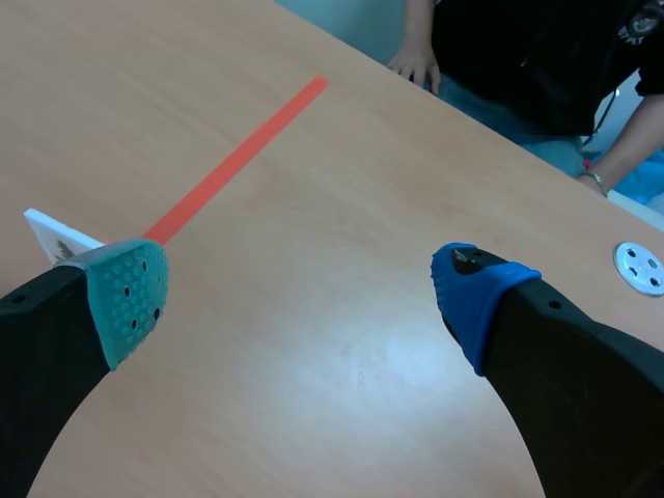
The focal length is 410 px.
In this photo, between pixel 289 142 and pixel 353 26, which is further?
pixel 353 26

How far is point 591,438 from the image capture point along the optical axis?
6.9 cm

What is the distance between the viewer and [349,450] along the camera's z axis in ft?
1.010

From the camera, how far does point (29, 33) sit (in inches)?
17.10

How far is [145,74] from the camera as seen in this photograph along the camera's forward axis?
1.472 feet

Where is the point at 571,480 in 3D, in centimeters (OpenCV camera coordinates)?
(4.3, 4.3, 7.4)

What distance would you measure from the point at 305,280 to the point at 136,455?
7.24 inches

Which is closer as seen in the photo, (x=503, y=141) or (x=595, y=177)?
(x=503, y=141)

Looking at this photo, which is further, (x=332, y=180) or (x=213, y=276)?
(x=332, y=180)

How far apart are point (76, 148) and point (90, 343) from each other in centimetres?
35.7

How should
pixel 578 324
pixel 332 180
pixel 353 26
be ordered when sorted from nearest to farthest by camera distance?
1. pixel 578 324
2. pixel 332 180
3. pixel 353 26

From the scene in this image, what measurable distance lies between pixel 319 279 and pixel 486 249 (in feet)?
0.659

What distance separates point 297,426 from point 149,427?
0.104 meters

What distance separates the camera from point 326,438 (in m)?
0.308

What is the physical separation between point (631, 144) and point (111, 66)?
84.2 centimetres

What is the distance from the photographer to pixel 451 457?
326 millimetres

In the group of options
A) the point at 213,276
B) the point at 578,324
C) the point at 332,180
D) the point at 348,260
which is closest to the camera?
the point at 578,324

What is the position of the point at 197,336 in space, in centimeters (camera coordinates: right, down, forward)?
(-11.2, 7.1, 32.0)

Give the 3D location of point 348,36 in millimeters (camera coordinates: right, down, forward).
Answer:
(24, -545, 1046)

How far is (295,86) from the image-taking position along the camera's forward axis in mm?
507

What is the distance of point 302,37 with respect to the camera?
563 millimetres

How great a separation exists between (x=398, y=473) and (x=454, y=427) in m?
0.064

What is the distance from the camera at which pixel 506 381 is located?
0.094 meters
